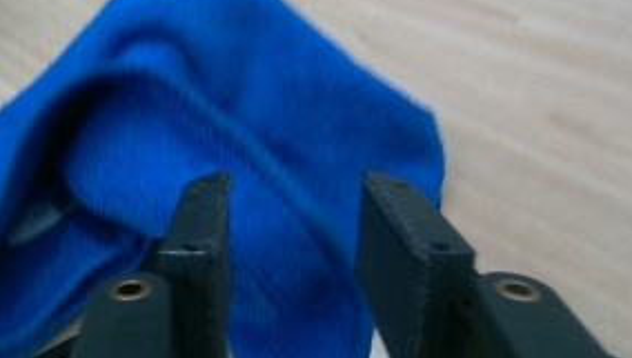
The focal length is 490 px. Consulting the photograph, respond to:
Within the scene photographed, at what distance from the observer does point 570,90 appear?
0.216 metres

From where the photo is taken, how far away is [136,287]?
67mm

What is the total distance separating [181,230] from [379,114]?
0.120 metres

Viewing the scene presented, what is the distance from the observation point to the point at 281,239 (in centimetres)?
15.7

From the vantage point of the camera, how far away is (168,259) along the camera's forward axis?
69 millimetres

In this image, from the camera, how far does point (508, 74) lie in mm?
222

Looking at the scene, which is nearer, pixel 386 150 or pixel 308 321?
pixel 308 321

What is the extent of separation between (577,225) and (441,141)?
0.174 ft

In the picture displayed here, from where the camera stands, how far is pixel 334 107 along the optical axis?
184mm

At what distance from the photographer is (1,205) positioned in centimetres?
15.1

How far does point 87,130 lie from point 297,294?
3.65 inches

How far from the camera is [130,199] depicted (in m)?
0.157

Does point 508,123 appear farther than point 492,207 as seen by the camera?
Yes

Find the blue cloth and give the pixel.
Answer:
[230, 81]

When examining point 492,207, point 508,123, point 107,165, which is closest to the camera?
point 107,165

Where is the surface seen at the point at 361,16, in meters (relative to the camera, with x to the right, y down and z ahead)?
(0.022, -0.082, 0.248)

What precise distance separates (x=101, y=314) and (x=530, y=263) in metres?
0.146

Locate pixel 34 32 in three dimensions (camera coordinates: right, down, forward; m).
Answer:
(-0.154, -0.081, 0.247)
